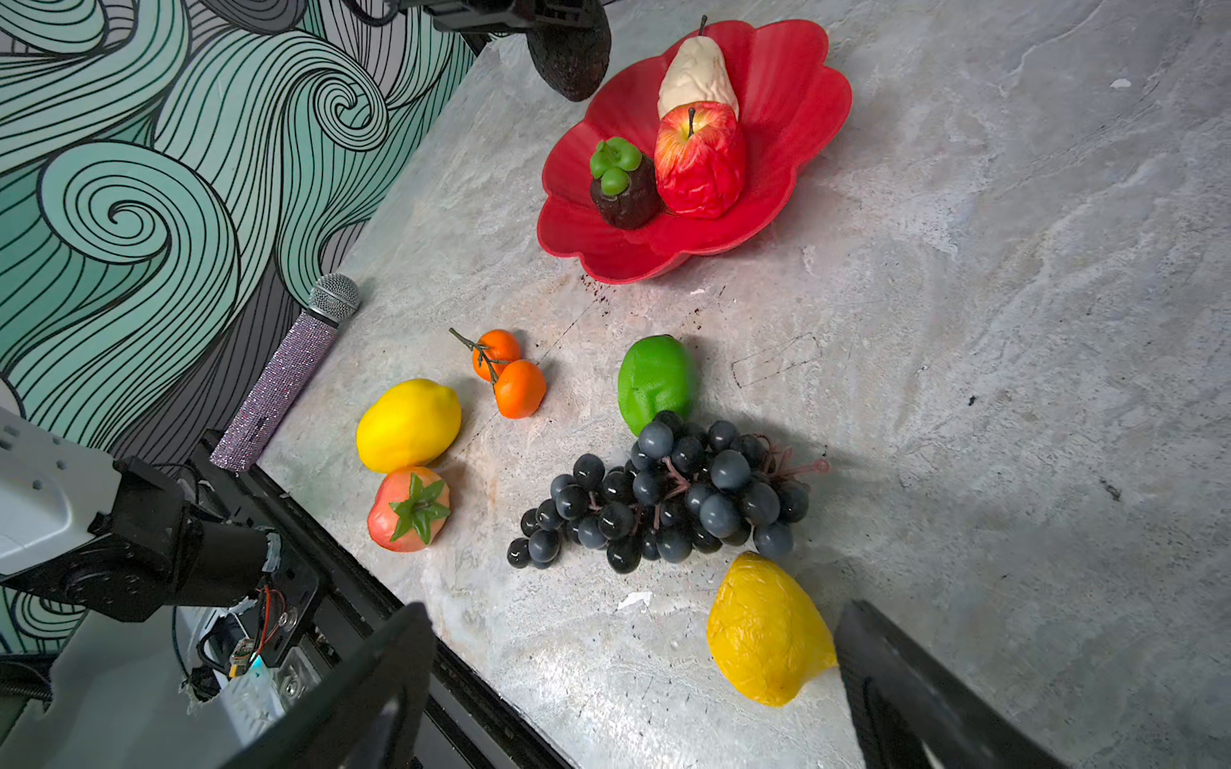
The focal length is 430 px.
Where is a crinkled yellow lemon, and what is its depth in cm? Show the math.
Position in the image: (767, 628)
Edge pixels: (717, 664), (808, 595)
Apparent size = √((808 − 717)² + (664 − 595)²) = 114 px
Actual size ≈ 4.8 cm
Distance = focal length × actual size ÷ apparent size = 430 × 4.8 ÷ 114 = 18.1 cm
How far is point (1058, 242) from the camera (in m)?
0.236
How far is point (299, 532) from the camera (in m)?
0.414
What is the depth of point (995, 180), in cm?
26.6
